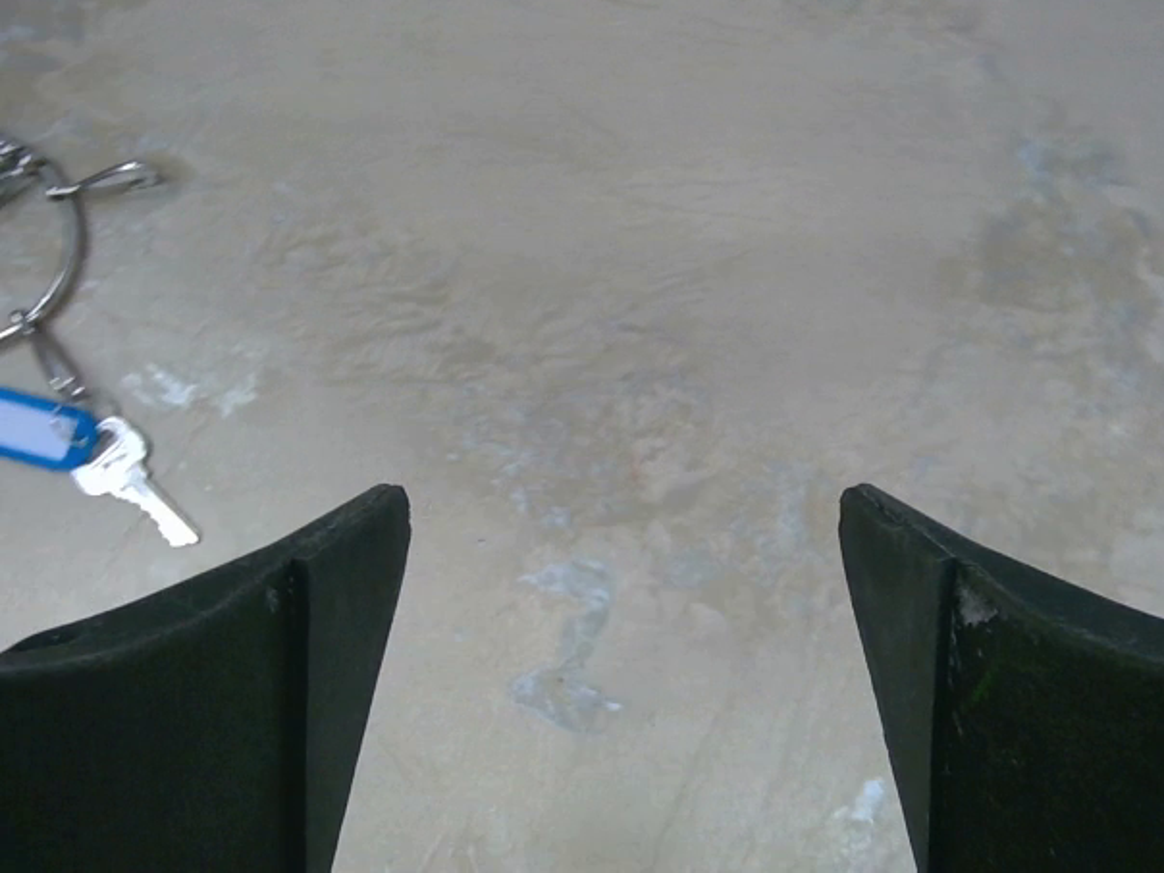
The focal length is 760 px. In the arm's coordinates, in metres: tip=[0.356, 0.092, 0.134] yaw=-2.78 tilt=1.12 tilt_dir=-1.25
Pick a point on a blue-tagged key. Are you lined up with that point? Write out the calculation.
Blue-tagged key: at (49, 434)
Spot straight below the gripper: (602, 542)
Error right in the picture ≈ -0.188 m
Error up in the picture ≈ 0.035 m
Picture right, in the arm's axes = (cos(yaw), sin(yaw)) = (cos(-2.78), sin(-2.78)) = (-0.935, -0.354)
Picture up, in the arm's axes = (-sin(yaw), cos(yaw)) = (0.354, -0.935)
Move = error right × picture right + error up × picture up = -0.188 × (-0.935, -0.354) + 0.035 × (0.354, -0.935) = (0.188, 0.034) m
Goal = tip + move = (0.356, 0.092) + (0.188, 0.034) = (0.544, 0.126) m
Length of the move = √(0.188² + 0.034²) = 0.191 m
Lined up (within 0.02 m)? 0.191 ≥ 0.02, so no
